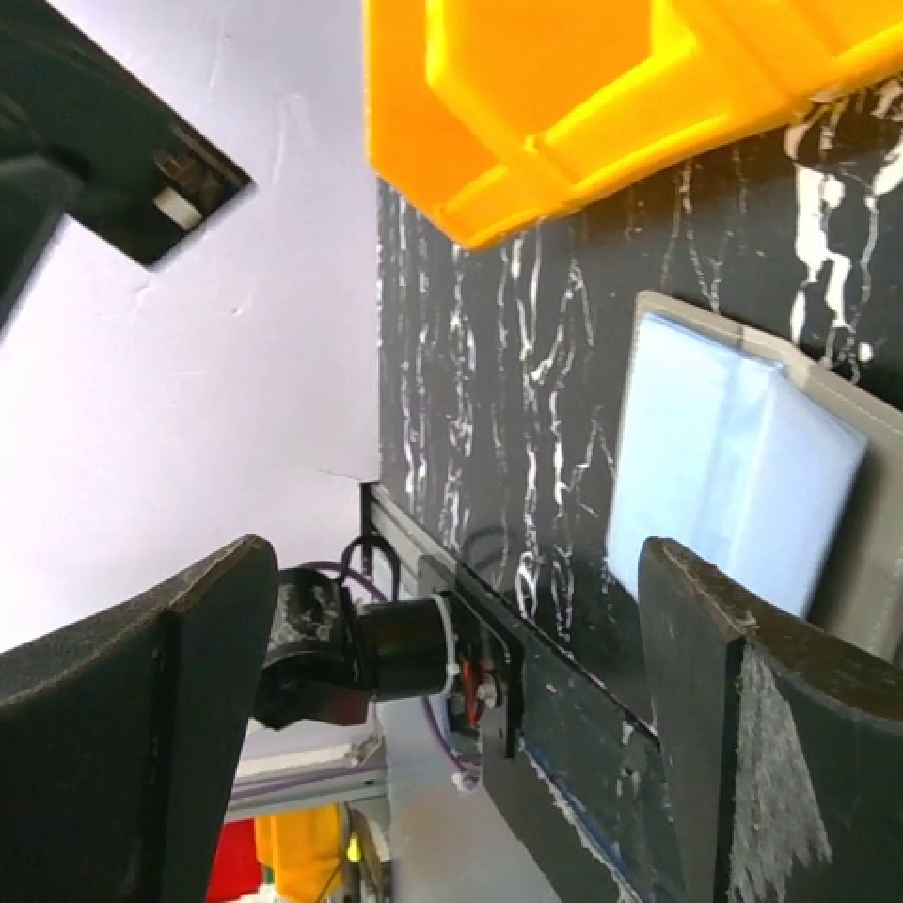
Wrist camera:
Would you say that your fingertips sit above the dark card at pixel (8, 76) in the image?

Nope.

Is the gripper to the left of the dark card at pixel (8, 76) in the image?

nope

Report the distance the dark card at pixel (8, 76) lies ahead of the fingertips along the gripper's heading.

Estimated 14.0 cm.

